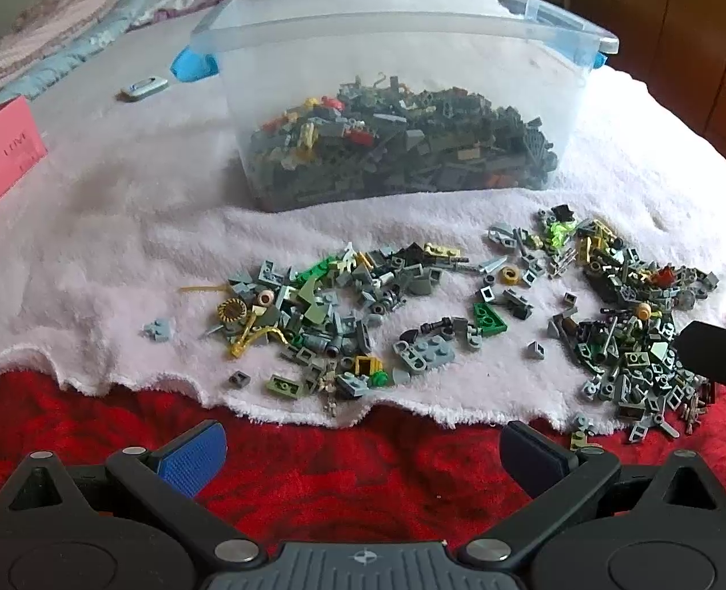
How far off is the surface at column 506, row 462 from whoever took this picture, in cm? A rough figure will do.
12 centimetres
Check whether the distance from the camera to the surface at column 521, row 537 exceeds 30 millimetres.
yes
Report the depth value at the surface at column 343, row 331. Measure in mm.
224 millimetres
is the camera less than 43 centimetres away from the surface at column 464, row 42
yes
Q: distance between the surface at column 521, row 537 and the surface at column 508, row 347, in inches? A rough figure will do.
6 inches
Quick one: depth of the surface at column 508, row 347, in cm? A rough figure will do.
22 centimetres
